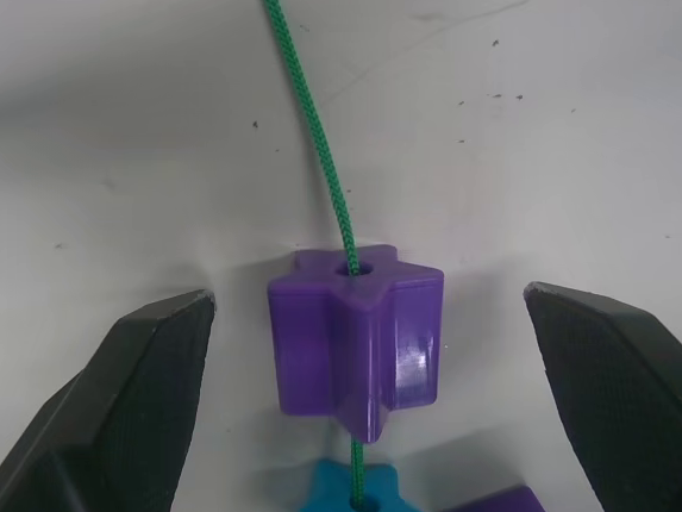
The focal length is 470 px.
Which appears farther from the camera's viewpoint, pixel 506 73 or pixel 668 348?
pixel 506 73

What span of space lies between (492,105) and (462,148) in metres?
0.011

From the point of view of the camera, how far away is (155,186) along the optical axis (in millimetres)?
98

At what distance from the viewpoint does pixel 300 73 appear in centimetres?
9.2

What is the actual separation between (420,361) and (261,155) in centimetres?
5.3

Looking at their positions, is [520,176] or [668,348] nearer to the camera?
[668,348]

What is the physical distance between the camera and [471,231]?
4.26 inches

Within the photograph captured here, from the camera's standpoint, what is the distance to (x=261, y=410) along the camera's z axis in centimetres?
11.5

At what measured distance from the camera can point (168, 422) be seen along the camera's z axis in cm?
7.4

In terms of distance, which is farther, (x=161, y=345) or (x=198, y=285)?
(x=198, y=285)

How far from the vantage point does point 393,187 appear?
0.103 metres

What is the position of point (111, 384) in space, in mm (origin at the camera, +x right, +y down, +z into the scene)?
(-31, 17, 63)

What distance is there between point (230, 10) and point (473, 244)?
0.071m

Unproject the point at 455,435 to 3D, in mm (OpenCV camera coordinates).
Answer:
(30, 47, 123)

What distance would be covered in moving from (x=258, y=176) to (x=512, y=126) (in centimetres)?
5.6

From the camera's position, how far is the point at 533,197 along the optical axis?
10.8 cm

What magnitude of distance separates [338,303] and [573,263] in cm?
6.2

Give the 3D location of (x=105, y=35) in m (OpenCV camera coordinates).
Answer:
(-0.044, -0.041, 0.086)

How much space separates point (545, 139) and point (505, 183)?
1.3 cm

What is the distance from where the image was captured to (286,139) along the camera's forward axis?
97 millimetres

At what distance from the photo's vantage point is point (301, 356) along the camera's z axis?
0.093 m
